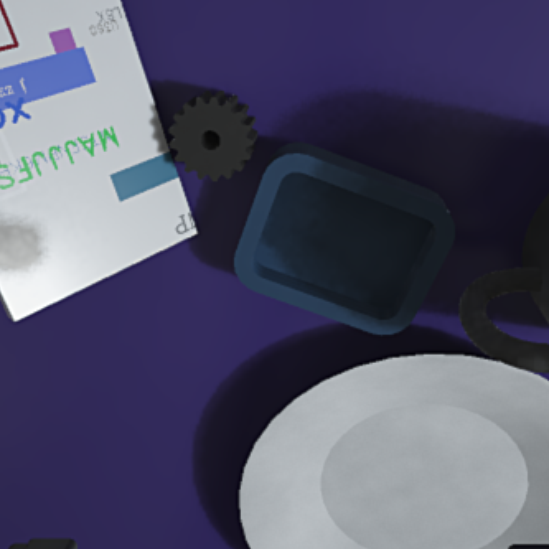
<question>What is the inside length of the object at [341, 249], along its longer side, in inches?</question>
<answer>3</answer>
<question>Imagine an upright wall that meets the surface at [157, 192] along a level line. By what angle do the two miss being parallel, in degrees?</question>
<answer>46</answer>
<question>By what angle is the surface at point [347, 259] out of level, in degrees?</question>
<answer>0</answer>
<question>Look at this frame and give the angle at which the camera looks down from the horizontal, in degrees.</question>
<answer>64</answer>
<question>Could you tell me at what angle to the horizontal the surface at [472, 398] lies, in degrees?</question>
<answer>24</answer>
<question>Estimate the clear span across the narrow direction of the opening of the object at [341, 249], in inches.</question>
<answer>2</answer>
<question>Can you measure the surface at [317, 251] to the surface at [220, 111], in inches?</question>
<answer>3</answer>
